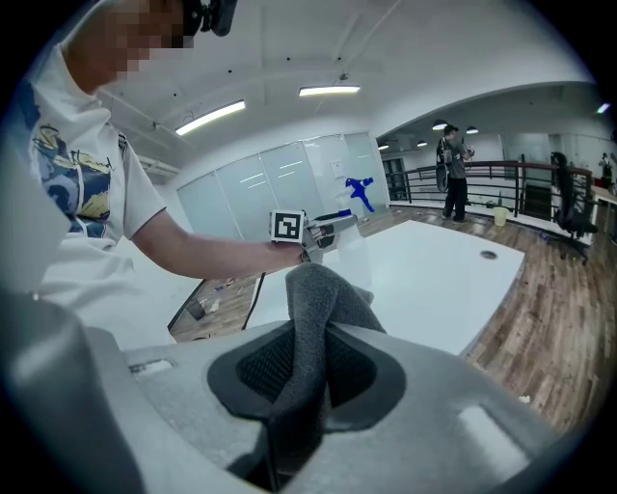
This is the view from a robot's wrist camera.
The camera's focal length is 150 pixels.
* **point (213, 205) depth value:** 297 cm
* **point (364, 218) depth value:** 388 cm
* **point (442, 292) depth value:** 29 cm
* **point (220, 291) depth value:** 237 cm
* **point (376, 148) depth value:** 359 cm
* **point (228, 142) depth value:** 268 cm
